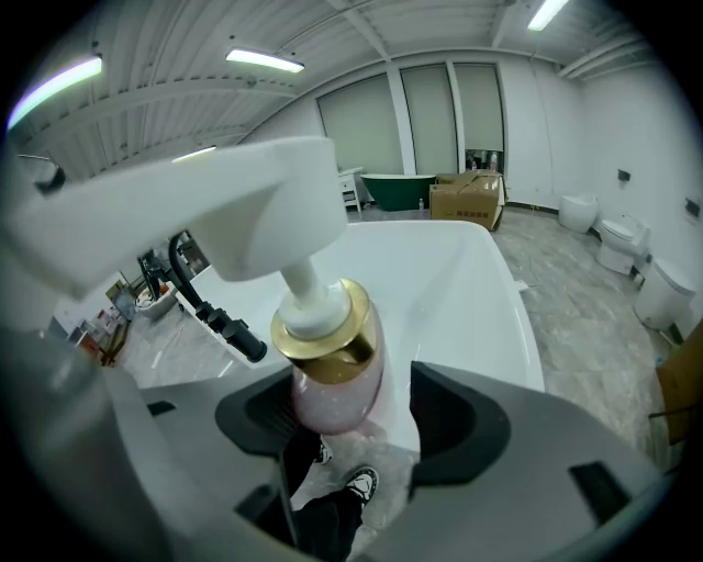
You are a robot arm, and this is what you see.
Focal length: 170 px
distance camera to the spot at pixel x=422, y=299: 79.5 centimeters
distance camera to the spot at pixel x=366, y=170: 306.9 centimeters
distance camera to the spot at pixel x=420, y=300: 80.2 centimeters
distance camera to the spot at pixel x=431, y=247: 68.2 centimeters
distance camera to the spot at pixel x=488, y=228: 153.8 centimeters
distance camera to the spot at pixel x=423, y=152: 247.0 centimeters
